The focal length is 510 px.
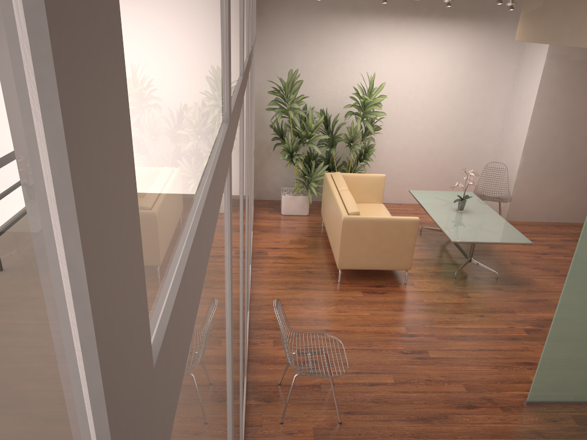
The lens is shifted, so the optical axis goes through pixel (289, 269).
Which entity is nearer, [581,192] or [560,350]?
[560,350]

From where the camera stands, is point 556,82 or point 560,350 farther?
point 556,82

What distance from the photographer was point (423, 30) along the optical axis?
7.32 meters

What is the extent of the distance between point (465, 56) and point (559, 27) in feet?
13.4

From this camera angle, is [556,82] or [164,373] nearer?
[164,373]

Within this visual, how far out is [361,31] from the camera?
23.9 ft

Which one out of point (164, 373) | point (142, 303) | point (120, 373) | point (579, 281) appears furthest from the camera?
point (579, 281)

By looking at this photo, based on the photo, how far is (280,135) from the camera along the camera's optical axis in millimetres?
7397

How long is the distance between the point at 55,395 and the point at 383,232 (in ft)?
18.2

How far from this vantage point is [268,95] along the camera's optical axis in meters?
7.61

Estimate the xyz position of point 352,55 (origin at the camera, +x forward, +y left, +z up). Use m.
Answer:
(7.42, -0.93, 3.13)

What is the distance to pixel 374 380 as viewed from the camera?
428cm

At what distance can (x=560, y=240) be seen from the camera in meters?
7.30

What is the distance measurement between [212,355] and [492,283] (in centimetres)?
566

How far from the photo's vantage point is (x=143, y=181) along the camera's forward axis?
0.34 m

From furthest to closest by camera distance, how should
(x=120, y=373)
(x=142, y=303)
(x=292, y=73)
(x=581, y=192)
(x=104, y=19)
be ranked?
(x=581, y=192) → (x=292, y=73) → (x=142, y=303) → (x=120, y=373) → (x=104, y=19)

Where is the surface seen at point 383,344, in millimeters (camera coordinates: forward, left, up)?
(4759, -878, -710)

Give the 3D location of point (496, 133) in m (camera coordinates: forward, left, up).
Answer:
(8.05, -3.28, 2.15)

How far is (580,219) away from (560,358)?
503 centimetres

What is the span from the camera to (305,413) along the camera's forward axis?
3877 millimetres

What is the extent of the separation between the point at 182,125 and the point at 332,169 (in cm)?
745

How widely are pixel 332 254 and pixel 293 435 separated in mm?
3236

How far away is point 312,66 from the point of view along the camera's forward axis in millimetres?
7462
